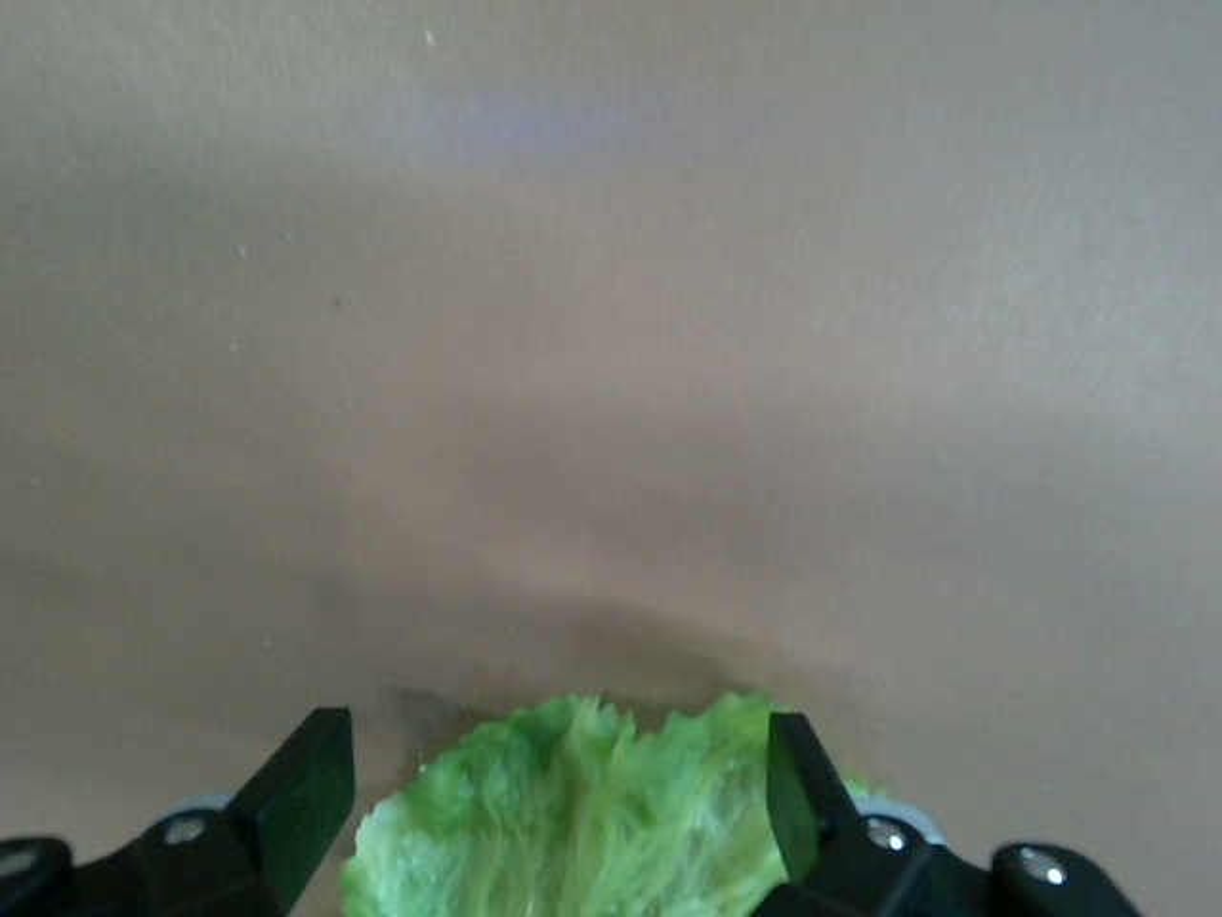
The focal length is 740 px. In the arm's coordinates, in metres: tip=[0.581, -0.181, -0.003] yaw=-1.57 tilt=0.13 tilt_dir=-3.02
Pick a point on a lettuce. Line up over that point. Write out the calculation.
Lettuce: at (558, 812)
Going straight down, the gripper lands at: (567, 730)
Error right in the picture ~ -0.002 m
Error up in the picture ~ -0.018 m
Picture right, in the arm's axes = (cos(yaw), sin(yaw)) = (cos(-1.57), sin(-1.57)) = (0.001, -1.000)
Picture up, in the arm's axes = (-sin(yaw), cos(yaw)) = (1.000, 0.001)
Move = error right * picture right + error up * picture up = -0.002 * (0.001, -1.000) + (-0.018) * (1.000, 0.001) = (-0.018, 0.002) m
Goal = tip + move = (0.581, -0.181) + (-0.018, 0.002) = (0.563, -0.179) m
Length of the move = sqrt((-0.018)**2 + 0.002**2) = 0.018 m
Already lined up (within 0.02 m)? 0.018 < 0.02, so yes
